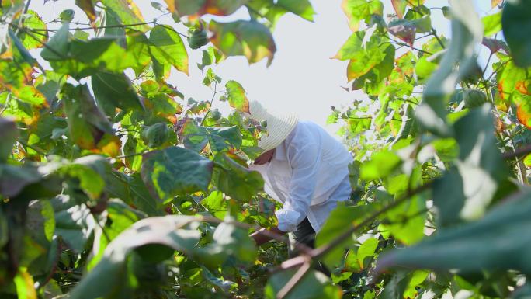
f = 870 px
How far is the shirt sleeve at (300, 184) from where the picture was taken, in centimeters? 468.7cm
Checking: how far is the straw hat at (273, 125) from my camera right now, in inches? 187.1in
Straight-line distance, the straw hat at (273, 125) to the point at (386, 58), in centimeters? 204.6cm
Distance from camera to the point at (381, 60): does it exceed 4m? nope
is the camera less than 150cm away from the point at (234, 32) nope
